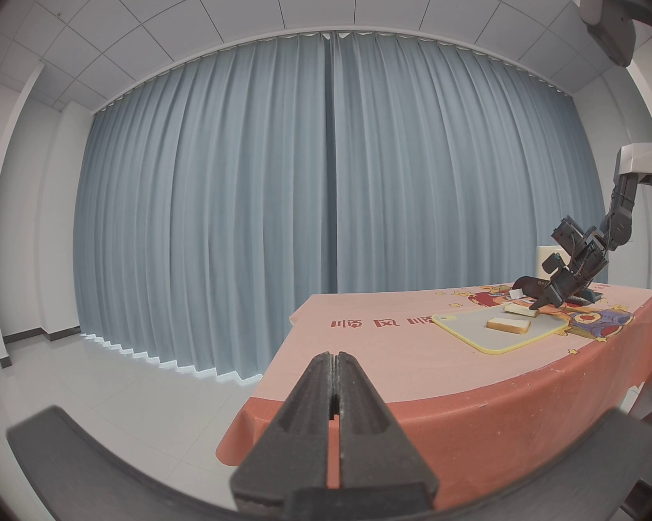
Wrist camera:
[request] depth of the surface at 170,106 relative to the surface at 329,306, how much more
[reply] 0.652 meters.
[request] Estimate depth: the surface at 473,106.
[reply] 1.088 meters.
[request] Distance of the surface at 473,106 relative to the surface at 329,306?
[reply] 1.815 meters.
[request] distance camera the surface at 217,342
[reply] 1.309 meters.
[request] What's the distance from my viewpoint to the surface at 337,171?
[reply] 1.161 meters.
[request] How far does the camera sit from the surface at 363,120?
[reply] 1.159 meters.
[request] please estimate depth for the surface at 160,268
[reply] 1.298 meters.
